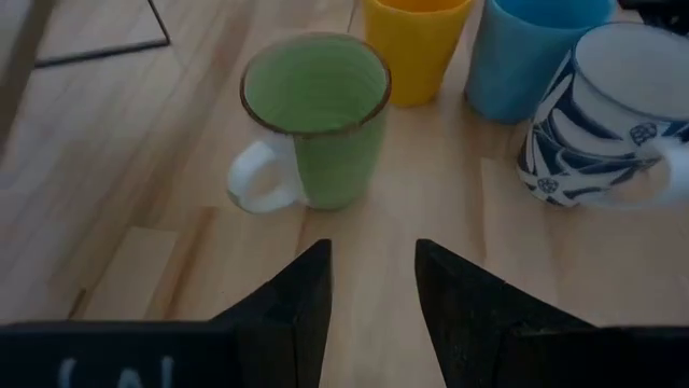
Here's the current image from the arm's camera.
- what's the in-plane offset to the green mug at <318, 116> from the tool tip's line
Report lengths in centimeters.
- 3 cm left and 2 cm up, then it's aligned.
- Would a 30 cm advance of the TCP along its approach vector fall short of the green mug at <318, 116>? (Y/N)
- N
